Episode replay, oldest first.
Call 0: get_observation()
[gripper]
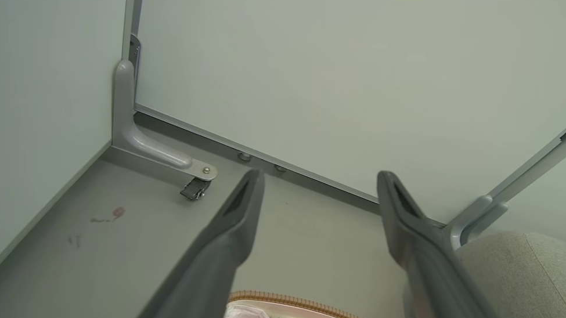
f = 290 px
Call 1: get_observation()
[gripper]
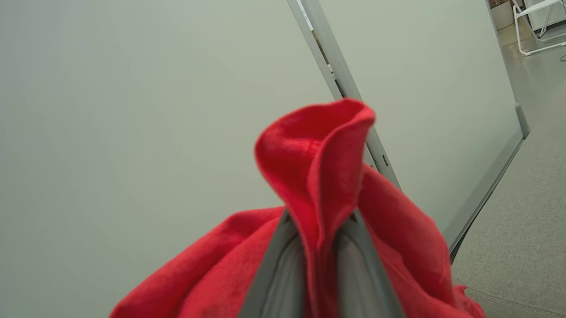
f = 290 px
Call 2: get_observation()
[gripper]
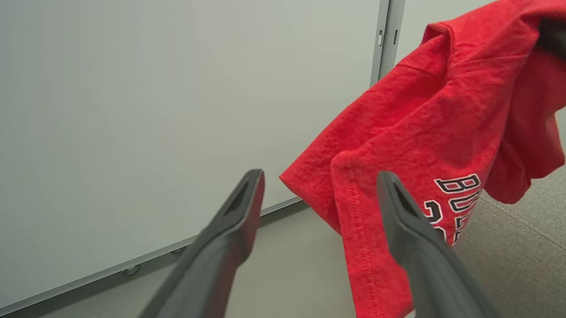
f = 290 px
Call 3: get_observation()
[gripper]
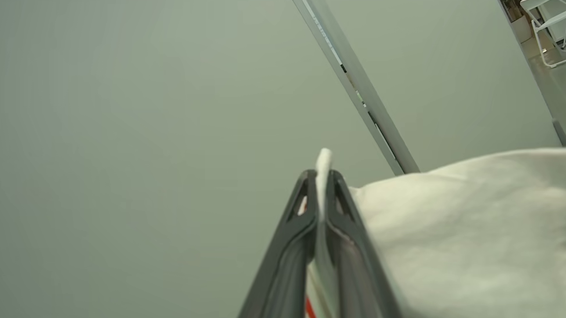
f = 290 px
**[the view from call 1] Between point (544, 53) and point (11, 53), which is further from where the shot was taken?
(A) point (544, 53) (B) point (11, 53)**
(A) point (544, 53)

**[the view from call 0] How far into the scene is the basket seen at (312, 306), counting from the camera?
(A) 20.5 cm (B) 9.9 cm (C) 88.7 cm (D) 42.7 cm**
(D) 42.7 cm

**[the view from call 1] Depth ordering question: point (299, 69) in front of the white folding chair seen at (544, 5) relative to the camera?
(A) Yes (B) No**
(A) Yes

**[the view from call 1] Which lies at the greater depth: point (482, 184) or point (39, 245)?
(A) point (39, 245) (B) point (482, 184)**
(B) point (482, 184)

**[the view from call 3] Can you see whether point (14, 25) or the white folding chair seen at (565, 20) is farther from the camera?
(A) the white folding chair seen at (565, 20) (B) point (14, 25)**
(A) the white folding chair seen at (565, 20)

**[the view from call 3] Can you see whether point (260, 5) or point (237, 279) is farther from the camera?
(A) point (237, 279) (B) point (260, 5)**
(B) point (260, 5)

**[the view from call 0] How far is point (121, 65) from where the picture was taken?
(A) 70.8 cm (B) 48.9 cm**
(B) 48.9 cm

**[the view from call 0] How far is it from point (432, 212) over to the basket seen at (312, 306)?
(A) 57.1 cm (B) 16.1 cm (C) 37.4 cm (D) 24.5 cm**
(A) 57.1 cm

